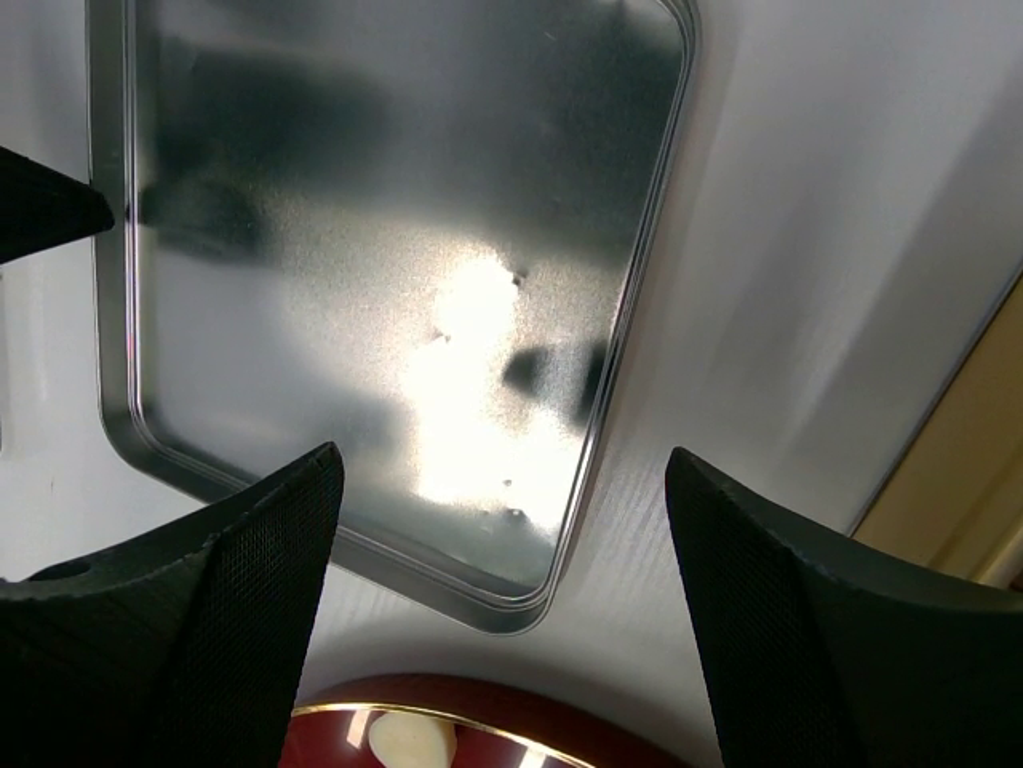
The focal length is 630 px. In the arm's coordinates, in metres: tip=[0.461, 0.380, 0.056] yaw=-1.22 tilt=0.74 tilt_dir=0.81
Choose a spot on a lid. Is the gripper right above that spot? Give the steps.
Lid: at (400, 240)
Where the gripper would land: (548, 422)
Error right in the image ≈ -0.046 m
Error up in the image ≈ 0.050 m
Image right, in the arm's axes = (cos(yaw), sin(yaw)) = (cos(-1.22), sin(-1.22)) = (0.344, -0.939)
Image up, in the arm's axes = (-sin(yaw), cos(yaw)) = (0.939, 0.344)
Move = error right × image right + error up × image up = -0.046 × (0.344, -0.939) + 0.050 × (0.939, 0.344) = (0.031, 0.060) m
Target = tip + move = (0.461, 0.380) + (0.031, 0.060) = (0.492, 0.440) m
Length of the move = √(0.031² + 0.060²) = 0.068 m
Lined up (within 0.02 m)? 0.068 ≥ 0.02, so no
